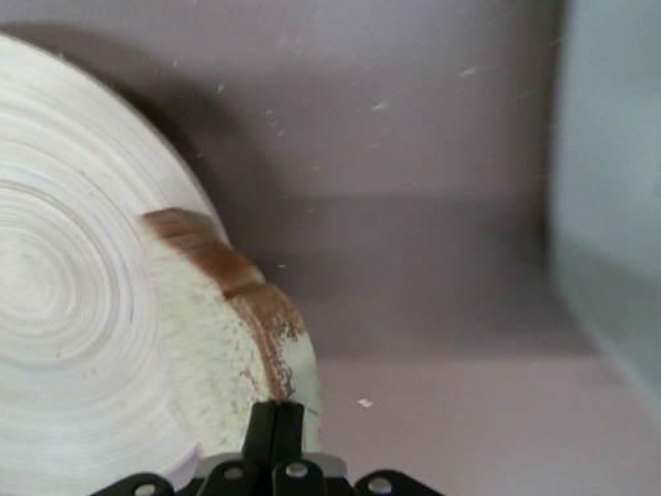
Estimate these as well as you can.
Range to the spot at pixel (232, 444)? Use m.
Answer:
0.177 m
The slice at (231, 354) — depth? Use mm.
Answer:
169 mm
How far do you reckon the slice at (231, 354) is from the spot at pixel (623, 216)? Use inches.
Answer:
6.2 in
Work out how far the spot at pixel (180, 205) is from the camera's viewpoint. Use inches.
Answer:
10.2 in
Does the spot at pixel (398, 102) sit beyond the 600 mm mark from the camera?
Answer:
no
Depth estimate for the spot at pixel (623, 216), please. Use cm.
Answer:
19.7 cm
